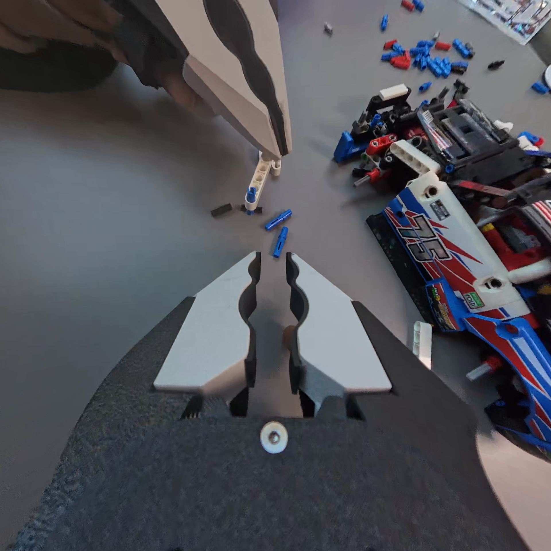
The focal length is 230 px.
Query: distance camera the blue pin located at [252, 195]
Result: 13.4 centimetres
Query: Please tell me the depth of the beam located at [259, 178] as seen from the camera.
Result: 14.8 centimetres
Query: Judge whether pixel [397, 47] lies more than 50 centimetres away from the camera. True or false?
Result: False
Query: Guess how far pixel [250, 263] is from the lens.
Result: 11.9 centimetres
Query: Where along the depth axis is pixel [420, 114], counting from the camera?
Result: 15.7 centimetres
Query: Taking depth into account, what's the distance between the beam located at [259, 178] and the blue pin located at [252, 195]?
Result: 2.1 centimetres
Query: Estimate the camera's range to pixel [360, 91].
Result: 22.3 centimetres
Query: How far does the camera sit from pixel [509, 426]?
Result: 14.0 centimetres
